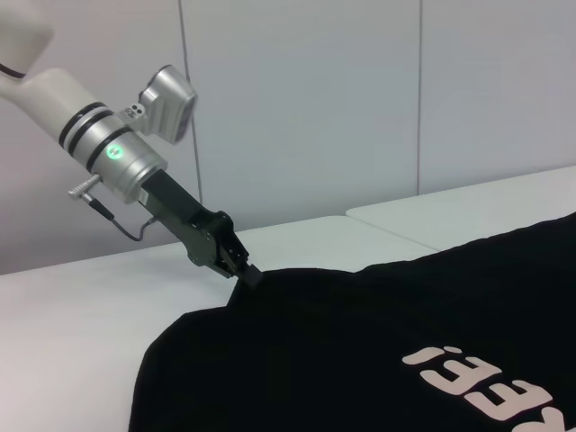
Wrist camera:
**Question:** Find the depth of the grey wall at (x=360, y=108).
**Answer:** 91.1 cm.

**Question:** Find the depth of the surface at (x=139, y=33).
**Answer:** 76.5 cm.

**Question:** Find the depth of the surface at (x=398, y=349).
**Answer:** 43.3 cm.

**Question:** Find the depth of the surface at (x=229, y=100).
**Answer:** 83.1 cm.

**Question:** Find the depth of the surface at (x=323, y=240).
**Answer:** 75.2 cm.

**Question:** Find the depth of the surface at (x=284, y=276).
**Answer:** 58.4 cm.

